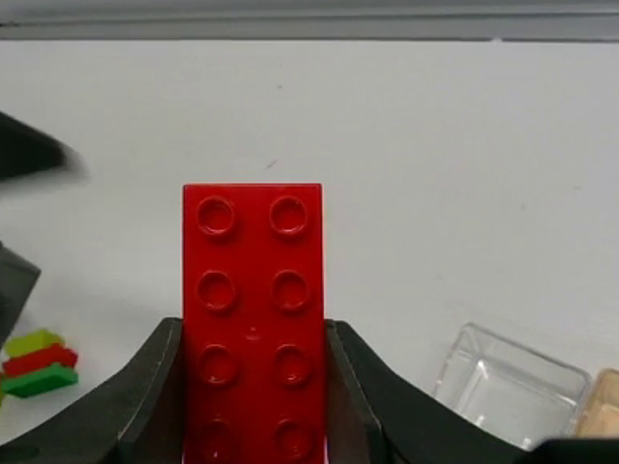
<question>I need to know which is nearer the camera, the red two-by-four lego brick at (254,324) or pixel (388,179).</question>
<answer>red two-by-four lego brick at (254,324)</answer>
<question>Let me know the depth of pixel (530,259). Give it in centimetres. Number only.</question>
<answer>47.8</answer>
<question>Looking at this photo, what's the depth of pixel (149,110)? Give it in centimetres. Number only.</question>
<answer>69.5</answer>
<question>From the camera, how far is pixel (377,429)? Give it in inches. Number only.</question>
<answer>3.3</answer>
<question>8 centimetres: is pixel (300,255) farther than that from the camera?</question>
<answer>yes</answer>
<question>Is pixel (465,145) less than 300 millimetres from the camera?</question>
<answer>no</answer>
